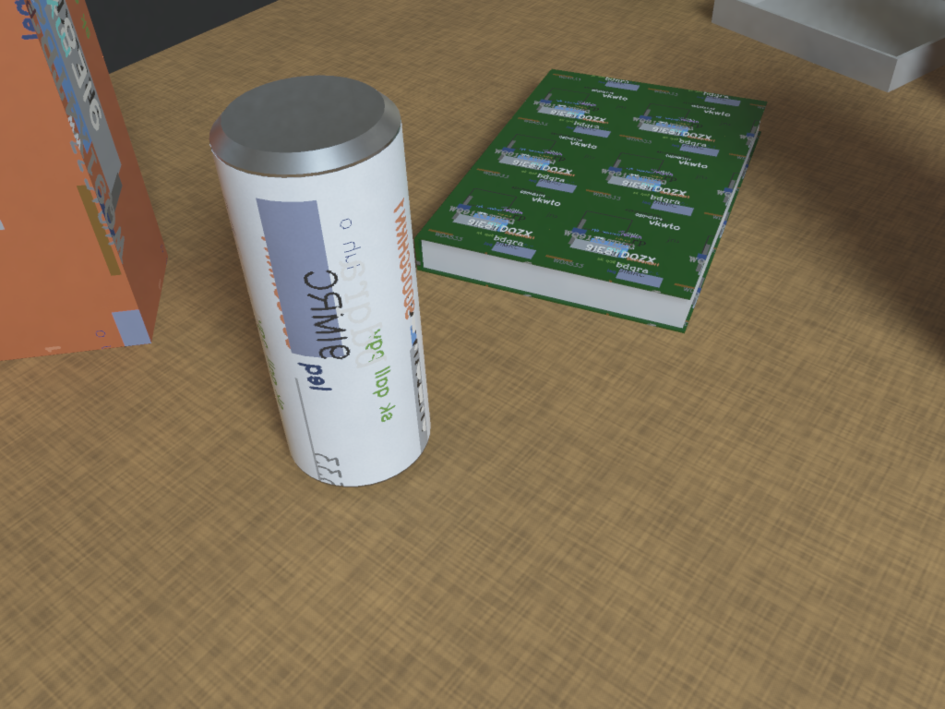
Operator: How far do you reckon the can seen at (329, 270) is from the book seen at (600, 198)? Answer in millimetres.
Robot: 202 mm
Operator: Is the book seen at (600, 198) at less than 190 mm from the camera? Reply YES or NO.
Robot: NO
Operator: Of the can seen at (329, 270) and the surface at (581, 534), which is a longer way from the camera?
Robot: the surface at (581, 534)
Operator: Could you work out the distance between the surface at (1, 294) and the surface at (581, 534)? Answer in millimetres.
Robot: 245 mm
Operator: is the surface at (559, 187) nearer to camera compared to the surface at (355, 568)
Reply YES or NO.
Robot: NO
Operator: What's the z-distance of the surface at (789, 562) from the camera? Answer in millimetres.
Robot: 288 mm
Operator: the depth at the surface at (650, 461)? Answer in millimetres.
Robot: 322 mm
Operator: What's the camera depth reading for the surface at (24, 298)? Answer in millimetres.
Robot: 355 mm
